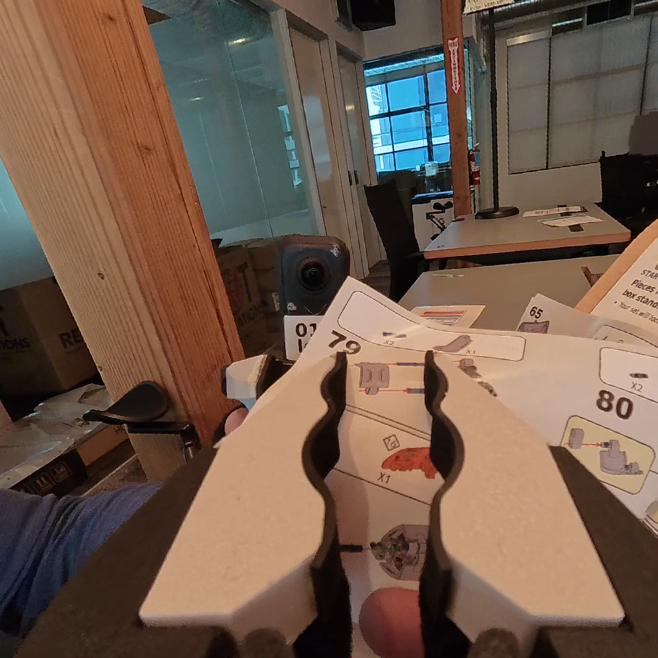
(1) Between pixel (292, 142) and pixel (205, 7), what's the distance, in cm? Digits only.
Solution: 114.8
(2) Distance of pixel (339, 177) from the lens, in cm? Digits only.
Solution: 533.5
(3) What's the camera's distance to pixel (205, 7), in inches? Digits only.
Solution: 146.6
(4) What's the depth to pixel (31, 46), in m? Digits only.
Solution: 0.640
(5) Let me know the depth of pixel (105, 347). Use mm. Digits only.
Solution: 779
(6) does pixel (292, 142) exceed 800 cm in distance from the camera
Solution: No
